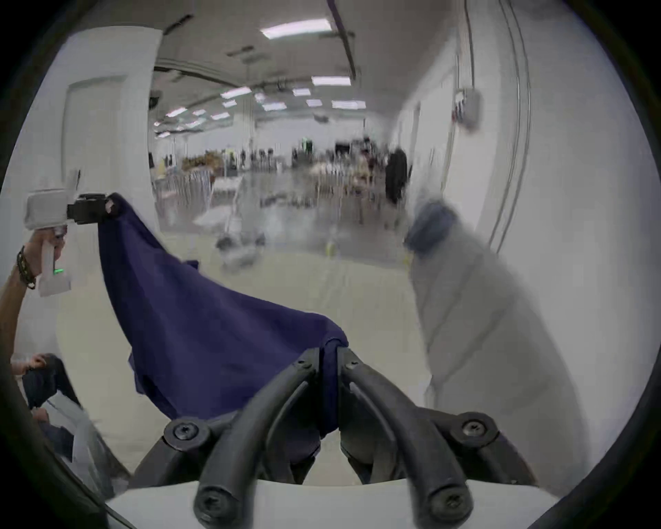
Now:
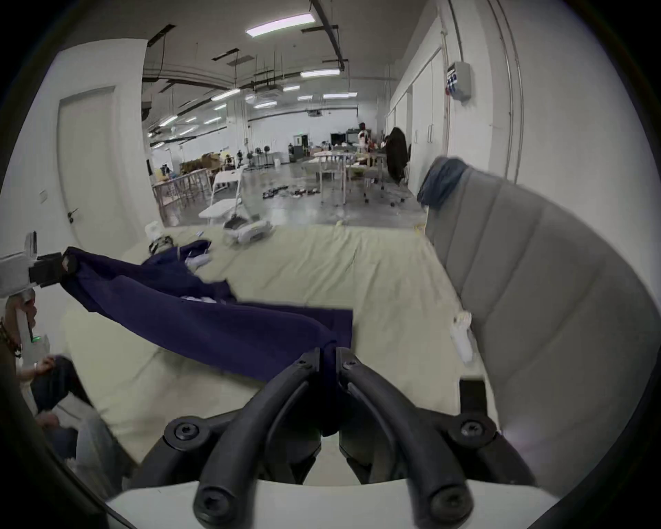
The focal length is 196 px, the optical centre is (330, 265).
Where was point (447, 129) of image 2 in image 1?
[450, 155]
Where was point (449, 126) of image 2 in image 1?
[452, 153]
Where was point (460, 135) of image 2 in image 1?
[461, 163]
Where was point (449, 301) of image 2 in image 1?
[417, 350]
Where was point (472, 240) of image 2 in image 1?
[446, 302]
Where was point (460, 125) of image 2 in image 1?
[463, 153]
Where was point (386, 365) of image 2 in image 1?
hidden
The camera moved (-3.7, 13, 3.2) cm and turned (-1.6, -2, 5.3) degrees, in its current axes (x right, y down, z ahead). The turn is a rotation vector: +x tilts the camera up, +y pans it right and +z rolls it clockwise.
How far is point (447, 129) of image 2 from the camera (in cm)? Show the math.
Same point in image 1: (450, 155)
Lens distortion: too large to triangulate
Depth by eye ≈ 162.1 cm
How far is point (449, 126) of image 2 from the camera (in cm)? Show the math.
Same point in image 1: (452, 153)
Lens distortion: too large to triangulate
Depth by eye ≈ 156.7 cm
